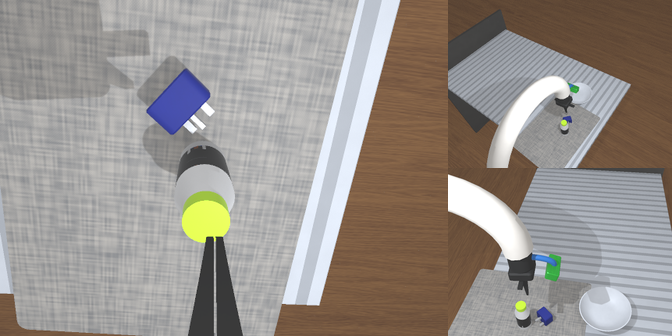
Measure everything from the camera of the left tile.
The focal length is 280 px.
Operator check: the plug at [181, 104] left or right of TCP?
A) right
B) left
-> B
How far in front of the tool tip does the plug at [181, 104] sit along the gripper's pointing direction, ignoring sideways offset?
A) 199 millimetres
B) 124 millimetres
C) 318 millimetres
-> B
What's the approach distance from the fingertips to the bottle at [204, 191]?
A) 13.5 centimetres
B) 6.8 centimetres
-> B
